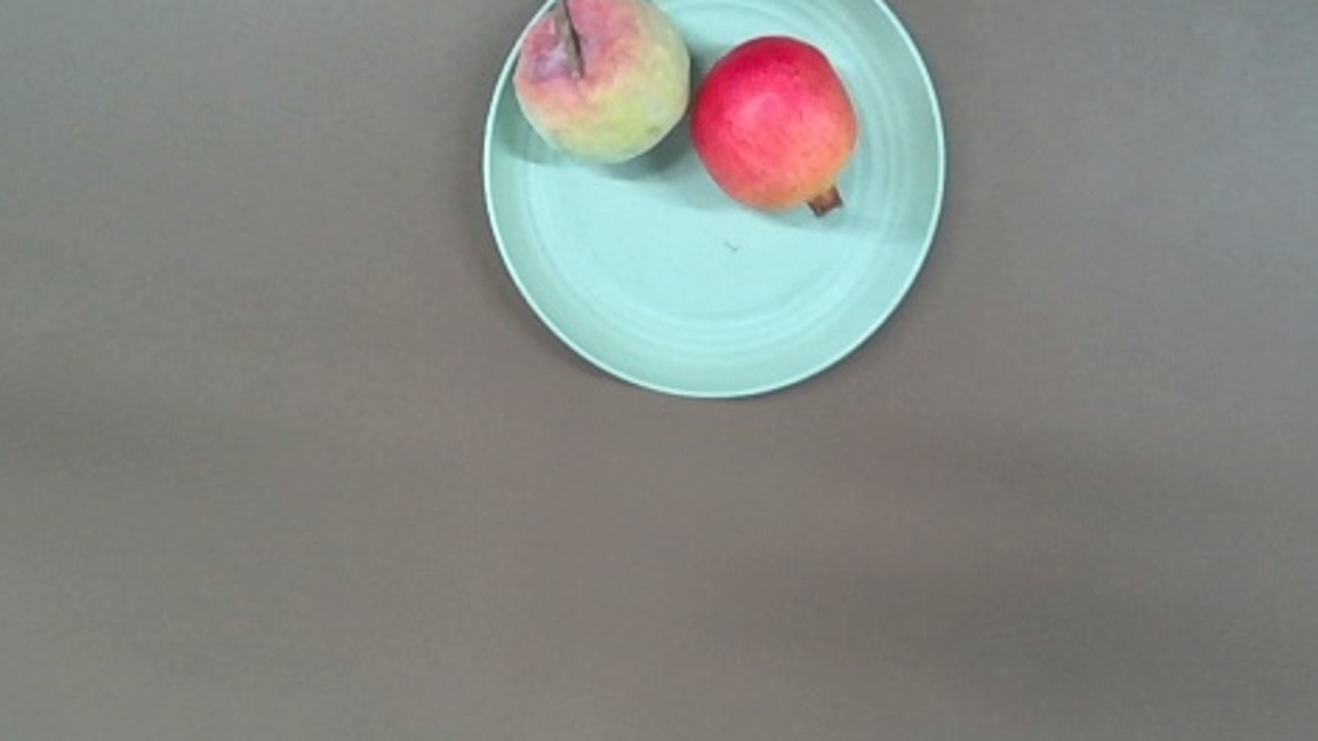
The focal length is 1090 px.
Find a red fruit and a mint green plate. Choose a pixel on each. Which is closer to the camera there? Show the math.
Red fruit: at (775, 125), depth ≈ 48.4 cm
Mint green plate: at (680, 288), depth ≈ 57.0 cm
Depths: 48.4 < 57.0
Closer: red fruit
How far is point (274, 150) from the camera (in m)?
0.556
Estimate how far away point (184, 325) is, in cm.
57.6
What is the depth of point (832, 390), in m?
0.589
